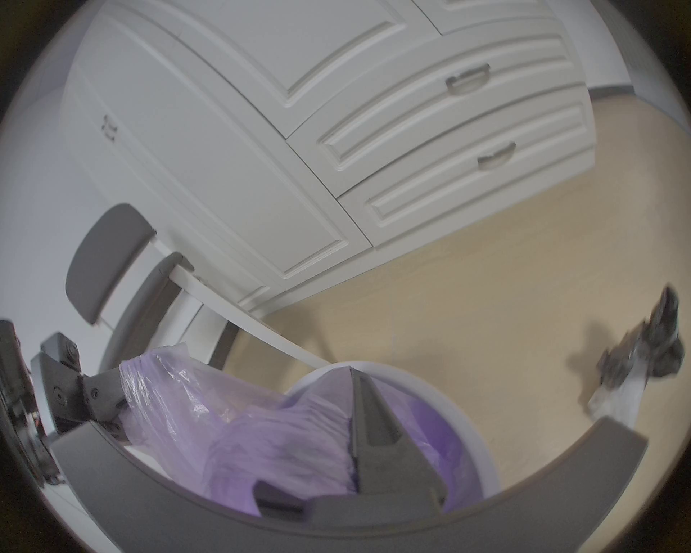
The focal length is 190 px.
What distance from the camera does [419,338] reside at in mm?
372

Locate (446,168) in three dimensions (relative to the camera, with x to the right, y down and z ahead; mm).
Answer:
(233, -251, 362)

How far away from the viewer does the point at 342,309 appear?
23.31 inches

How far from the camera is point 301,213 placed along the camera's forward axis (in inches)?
19.15

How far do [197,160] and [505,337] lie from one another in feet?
2.672

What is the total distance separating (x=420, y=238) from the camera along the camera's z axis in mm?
518

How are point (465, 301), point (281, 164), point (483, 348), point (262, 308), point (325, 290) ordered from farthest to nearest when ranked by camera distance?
1. point (262, 308)
2. point (325, 290)
3. point (281, 164)
4. point (465, 301)
5. point (483, 348)

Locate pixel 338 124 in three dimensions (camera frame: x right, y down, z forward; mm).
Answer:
(-14, -315, 321)

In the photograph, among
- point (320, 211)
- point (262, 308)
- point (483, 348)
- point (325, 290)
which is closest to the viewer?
point (483, 348)

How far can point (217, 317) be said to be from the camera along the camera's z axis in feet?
3.188

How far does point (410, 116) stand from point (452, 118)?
92mm

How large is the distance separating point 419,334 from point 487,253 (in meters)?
0.254

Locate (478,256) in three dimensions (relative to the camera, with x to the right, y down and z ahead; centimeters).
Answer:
(32.2, -5.1, 39.3)

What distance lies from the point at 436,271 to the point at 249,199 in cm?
53.9

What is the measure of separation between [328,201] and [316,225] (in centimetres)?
8.2

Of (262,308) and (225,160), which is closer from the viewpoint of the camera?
(225,160)

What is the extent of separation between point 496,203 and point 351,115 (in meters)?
0.427

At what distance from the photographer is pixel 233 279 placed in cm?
72.4

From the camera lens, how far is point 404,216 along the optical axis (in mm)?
463

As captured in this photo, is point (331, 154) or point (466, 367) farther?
point (331, 154)

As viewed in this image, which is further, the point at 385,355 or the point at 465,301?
the point at 385,355

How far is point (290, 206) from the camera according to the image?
1.554 feet

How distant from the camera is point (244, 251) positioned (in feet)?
1.975
